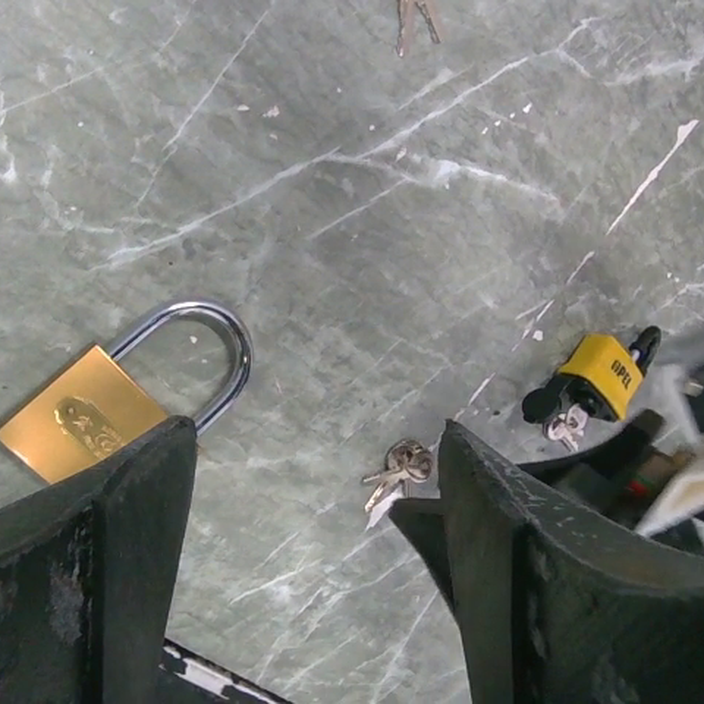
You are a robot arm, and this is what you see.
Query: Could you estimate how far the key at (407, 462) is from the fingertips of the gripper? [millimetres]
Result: 213 millimetres
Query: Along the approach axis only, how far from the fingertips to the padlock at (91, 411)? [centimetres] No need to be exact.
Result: 6 centimetres
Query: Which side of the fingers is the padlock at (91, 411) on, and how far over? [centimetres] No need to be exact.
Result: left by 9 centimetres
